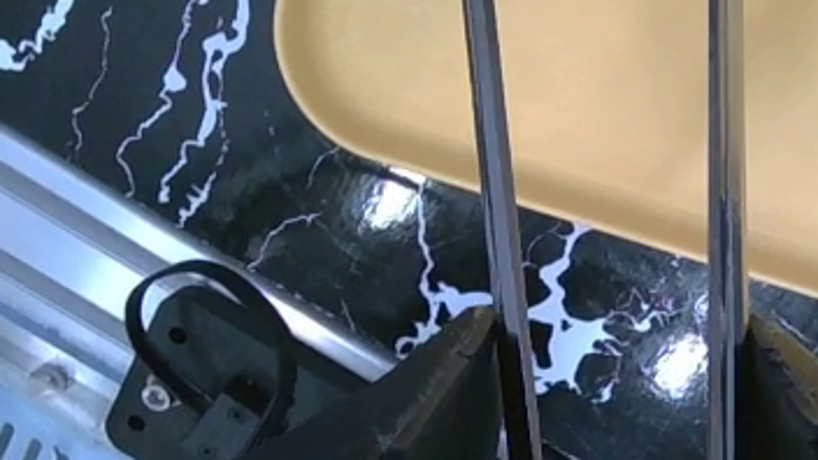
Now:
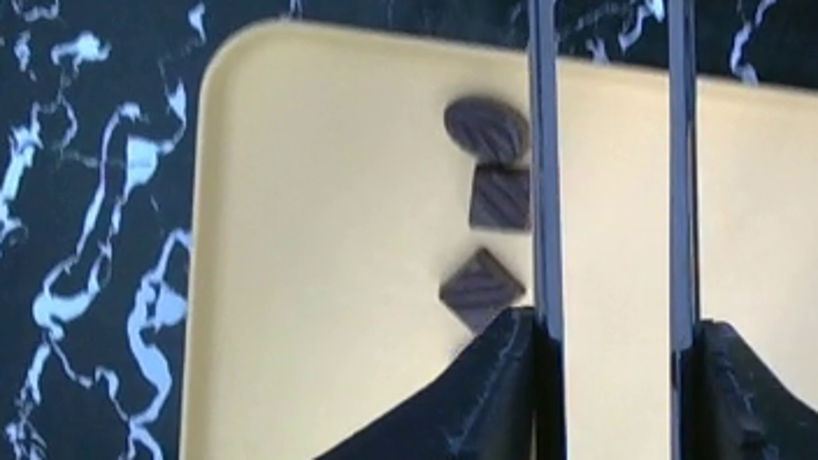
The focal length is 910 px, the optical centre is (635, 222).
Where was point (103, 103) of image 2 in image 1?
out of view
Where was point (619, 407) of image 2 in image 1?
out of view
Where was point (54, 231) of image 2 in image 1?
out of view
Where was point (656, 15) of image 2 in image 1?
out of view
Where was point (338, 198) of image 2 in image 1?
out of view
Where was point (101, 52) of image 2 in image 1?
out of view
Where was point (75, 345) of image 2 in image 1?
out of view
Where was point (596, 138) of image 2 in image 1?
out of view
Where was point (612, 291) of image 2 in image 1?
out of view
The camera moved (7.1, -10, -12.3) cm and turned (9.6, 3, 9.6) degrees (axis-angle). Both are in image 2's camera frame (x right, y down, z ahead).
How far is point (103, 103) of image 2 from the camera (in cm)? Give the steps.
Match in image 1: out of view, so can't triangulate
Estimated depth ≈ 36.4 cm
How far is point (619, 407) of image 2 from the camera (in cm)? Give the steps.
Match in image 1: out of view, so can't triangulate
Estimated depth ≈ 38.1 cm
